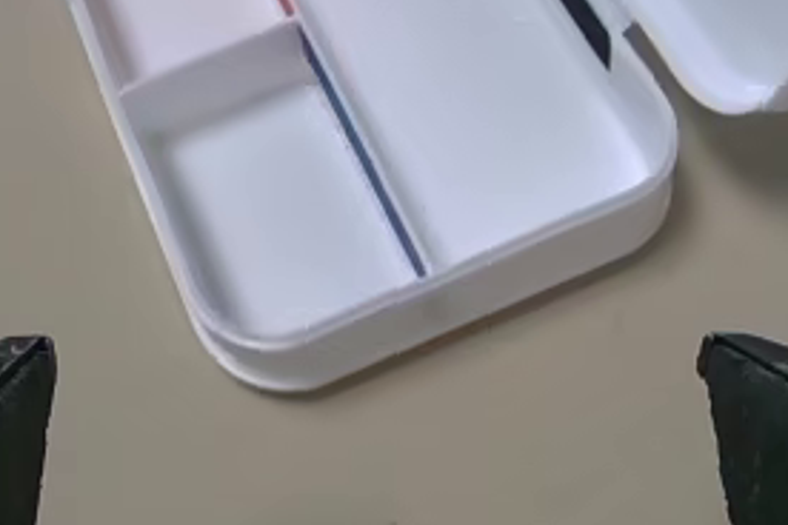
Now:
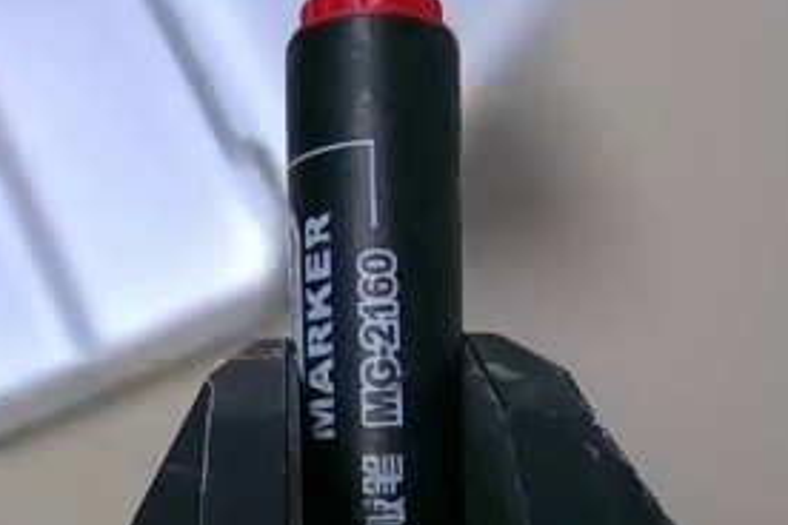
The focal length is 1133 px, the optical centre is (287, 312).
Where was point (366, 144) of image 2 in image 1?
moved
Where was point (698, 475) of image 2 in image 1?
out of view
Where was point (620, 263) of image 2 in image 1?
out of view
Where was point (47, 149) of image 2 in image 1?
[378, 63]
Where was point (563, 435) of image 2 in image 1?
on the gripper
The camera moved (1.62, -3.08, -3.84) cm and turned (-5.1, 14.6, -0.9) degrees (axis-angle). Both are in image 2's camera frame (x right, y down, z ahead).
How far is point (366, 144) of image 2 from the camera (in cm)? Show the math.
Same point in image 1: it moved, so can't triangulate
Estimated depth ≈ 11.1 cm
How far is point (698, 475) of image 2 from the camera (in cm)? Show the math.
Same point in image 1: out of view, so can't triangulate
Estimated depth ≈ 23.3 cm
